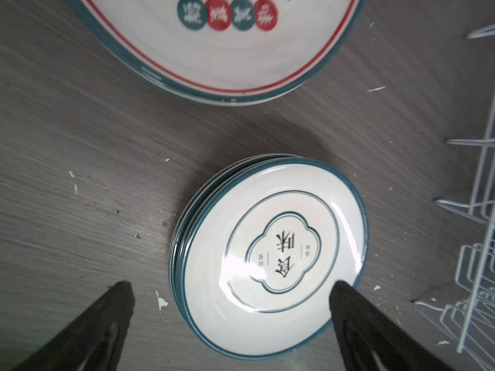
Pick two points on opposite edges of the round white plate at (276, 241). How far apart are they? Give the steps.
Real span ≈ 16.6 cm
Edges: (209, 345), (334, 170)
Span in pixels = √((334 - 209)² + (345 - 170)²) = 215 px
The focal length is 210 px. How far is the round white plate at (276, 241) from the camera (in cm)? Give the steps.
Depth = focal length · real span / span in pixels = 210 · 16.6 / 215 = 16.2 cm
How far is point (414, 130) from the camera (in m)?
0.244
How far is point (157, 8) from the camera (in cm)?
11.8
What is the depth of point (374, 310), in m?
0.074
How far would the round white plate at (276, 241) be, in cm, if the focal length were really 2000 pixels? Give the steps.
Depth = focal length · real span / span in pixels = 2000 · 16.6 / 215 = 154.4 cm
